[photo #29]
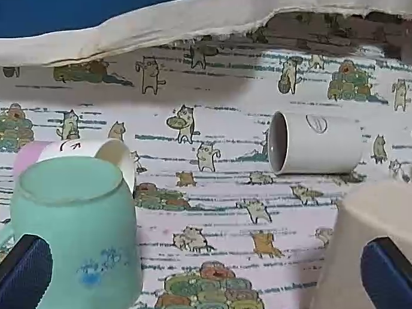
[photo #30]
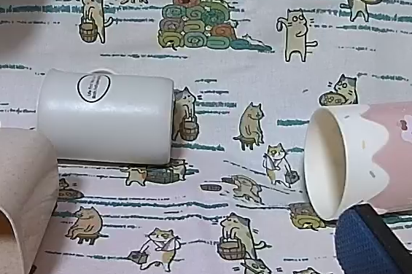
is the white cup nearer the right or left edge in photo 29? Right.
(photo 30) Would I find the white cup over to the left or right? Left.
